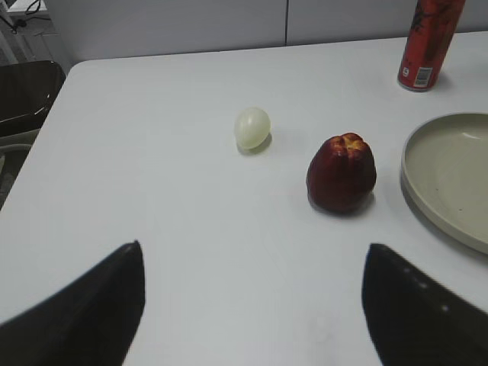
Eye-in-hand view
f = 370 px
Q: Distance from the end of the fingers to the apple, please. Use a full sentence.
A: Right now, the apple is 28.6 centimeters from the gripper tips.
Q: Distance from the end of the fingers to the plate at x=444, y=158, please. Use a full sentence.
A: Right now, the plate is 43.3 centimeters from the gripper tips.
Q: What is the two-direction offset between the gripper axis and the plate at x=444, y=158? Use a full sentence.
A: The alignment correction needed for the plate at x=444, y=158 in the gripper's frame is 24.6 centimeters right and 8.2 centimeters down.
